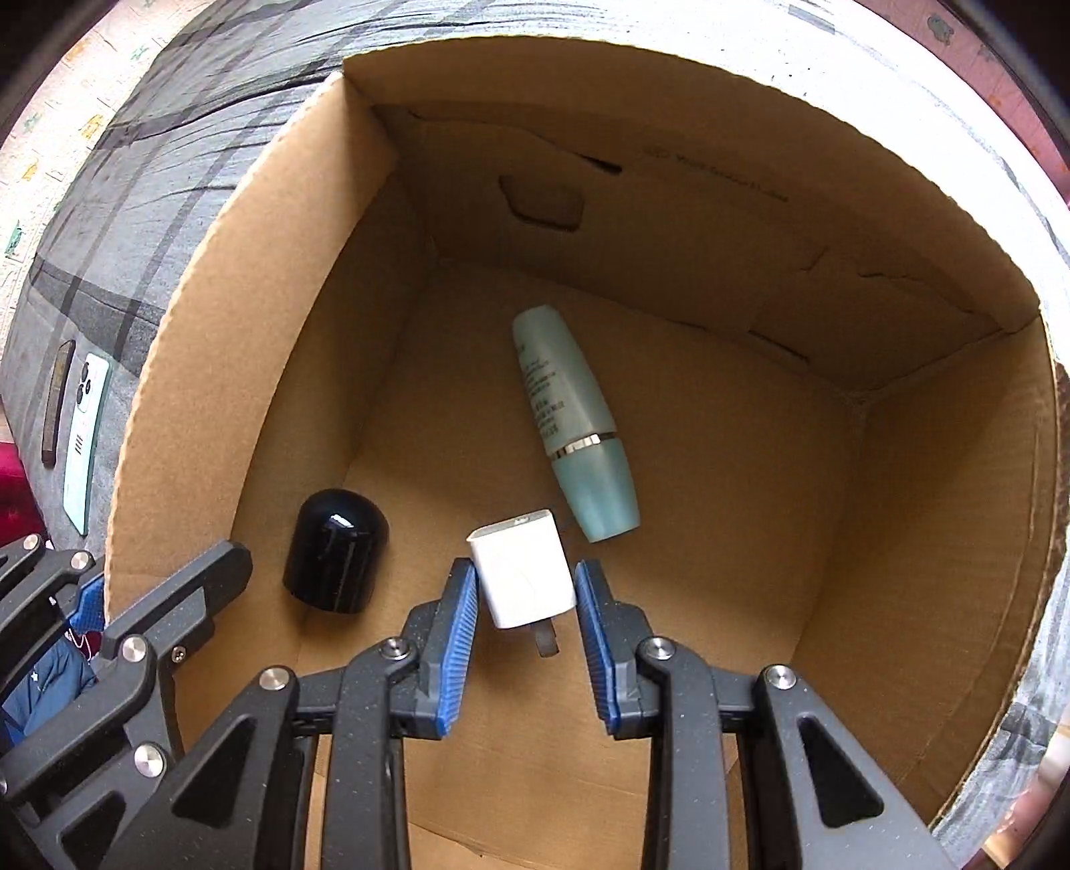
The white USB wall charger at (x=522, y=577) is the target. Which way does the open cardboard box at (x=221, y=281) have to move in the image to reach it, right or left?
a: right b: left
a
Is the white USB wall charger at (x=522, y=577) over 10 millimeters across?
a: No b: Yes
b
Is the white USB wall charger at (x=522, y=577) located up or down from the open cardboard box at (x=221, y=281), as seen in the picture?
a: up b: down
b
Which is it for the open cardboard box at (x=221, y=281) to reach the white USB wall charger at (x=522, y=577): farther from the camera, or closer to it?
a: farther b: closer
a
